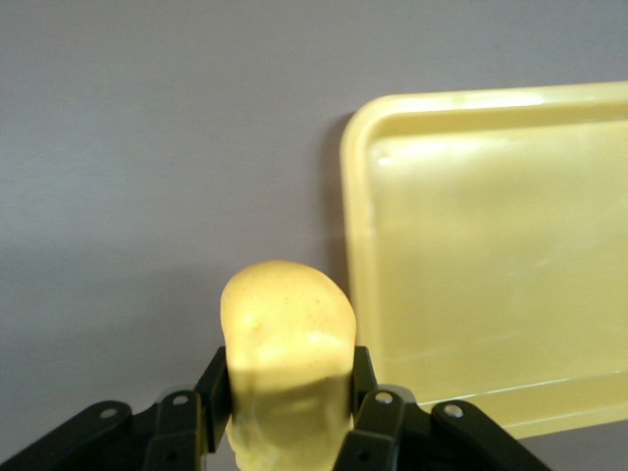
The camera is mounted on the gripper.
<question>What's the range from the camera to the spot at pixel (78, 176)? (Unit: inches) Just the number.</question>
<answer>10.3</answer>
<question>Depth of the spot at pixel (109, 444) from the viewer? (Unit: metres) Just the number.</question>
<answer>0.101</answer>
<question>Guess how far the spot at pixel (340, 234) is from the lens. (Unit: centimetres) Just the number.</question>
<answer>28.5</answer>
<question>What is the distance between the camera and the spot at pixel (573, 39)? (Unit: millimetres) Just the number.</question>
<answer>289</answer>
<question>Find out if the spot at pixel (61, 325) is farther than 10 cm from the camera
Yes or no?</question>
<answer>Yes.</answer>
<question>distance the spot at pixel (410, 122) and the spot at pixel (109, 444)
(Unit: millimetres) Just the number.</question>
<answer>245</answer>
